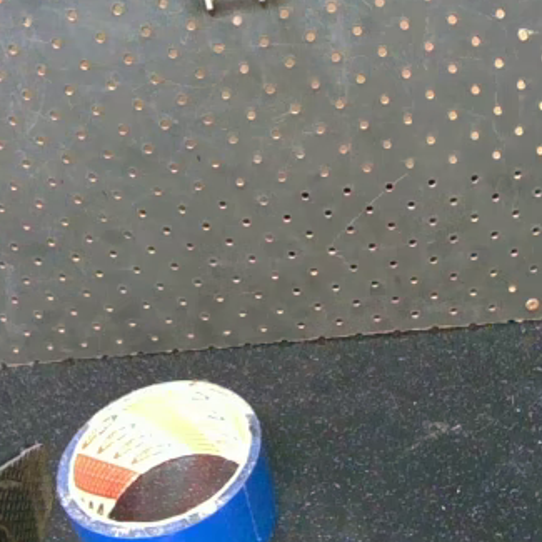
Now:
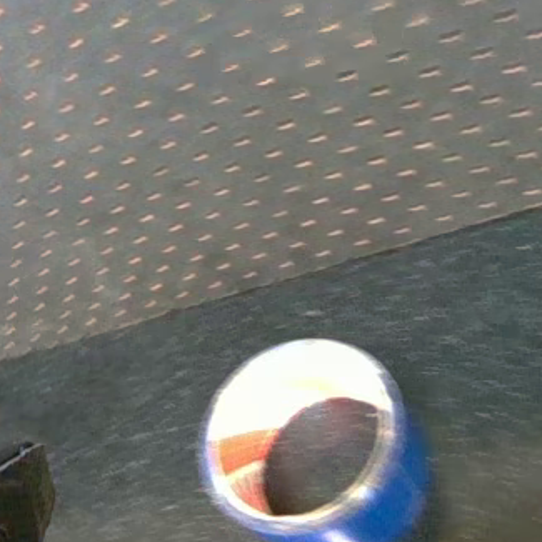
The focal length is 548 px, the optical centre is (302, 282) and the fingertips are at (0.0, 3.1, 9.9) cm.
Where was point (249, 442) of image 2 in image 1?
[109, 475]
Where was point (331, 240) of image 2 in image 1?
[236, 321]
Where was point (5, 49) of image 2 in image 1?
[7, 80]
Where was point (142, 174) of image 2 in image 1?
[87, 216]
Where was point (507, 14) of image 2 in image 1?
[409, 163]
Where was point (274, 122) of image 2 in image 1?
[214, 201]
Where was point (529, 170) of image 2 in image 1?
[414, 295]
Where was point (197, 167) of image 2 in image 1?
[138, 223]
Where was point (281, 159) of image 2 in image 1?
[212, 233]
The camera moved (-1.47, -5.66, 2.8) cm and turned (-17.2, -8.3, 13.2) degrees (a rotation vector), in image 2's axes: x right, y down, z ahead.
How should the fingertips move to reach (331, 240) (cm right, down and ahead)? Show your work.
In image 1: (236, 321)
Lens distortion: small
Without the rotation = (236, 321) rotated by (17.2, 8.3, -13.2) degrees = (307, 161)
Disparity in y = 161 - 240 = -79 px
Pixels from centre = 161 - 282 = -121 px
Depth = (focal length * move down - pixels from centre * move ahead) / disparity = (548 * (-5.66) - (-121) * 2.8) / (-79) = (-3101.68 - (-338.8)) / (-79) = -2762.88 / (-79) = 35.0 cm
Right of the camera = (x - centre x) * depth / focal length = (331 - 302) * 35.0 / 548 = 1.9 cm
Down from the camera = (y - centre y) * depth / focal length = (240 - 282) * 35.0 / 548 = -2.7 cm
Offset = (right, down, depth) - fingertips = (1.9, -2.7, 35.0) - (0.0, 3.1, 9.9) = (1.9, -5.8, 25.1) cm
Would closing now pinch that exact spot? no
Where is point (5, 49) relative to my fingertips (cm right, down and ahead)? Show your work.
In image 1: (7, 80)
Lens distortion: small
Without the rotation = (7, 80) rotated by (17.2, 8.3, -13.2) degrees = (8, -35)
Disparity in y = -35 - 49 = -84 px
Pixels from centre = -35 - 282 = -317 px
Depth = (focal length * move down - pixels from centre * move ahead) / disparity = (548 * (-5.66) - (-317) * 2.8) / (-84) = (-3101.68 - (-887.6)) / (-84) = -2214.08 / (-84) = 26.4 cm
Right of the camera ~ -14.5 cm
Down from the camera ~ -11.3 cm
Offset = (right, down, depth) - fingertips = (-14.5, -11.3, 26.4) - (0.0, 3.1, 9.9) = (-14.5, -14.4, 16.5) cm
Would closing now pinch that exact spot? no
